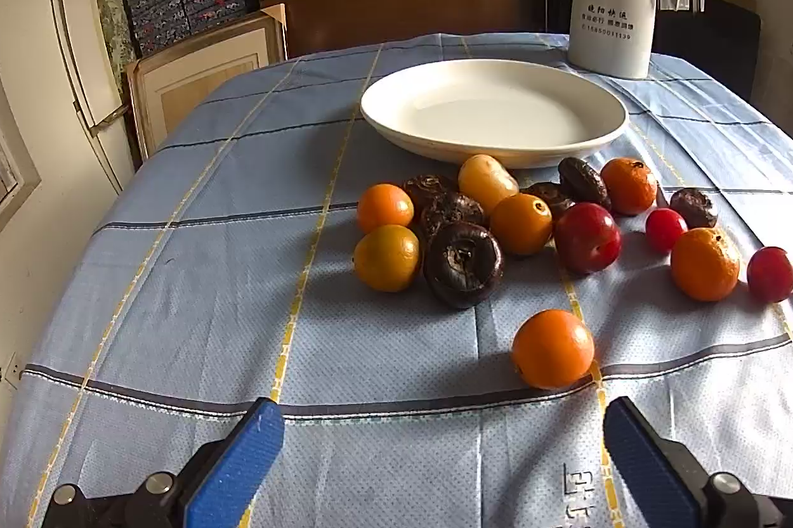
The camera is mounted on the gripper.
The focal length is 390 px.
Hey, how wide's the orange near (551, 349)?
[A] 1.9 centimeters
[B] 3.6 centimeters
B
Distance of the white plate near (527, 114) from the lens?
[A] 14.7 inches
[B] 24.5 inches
A
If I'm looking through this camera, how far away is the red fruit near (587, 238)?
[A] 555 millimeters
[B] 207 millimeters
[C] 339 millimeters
B
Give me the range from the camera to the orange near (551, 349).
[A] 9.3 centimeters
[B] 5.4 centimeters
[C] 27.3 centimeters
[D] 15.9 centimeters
D
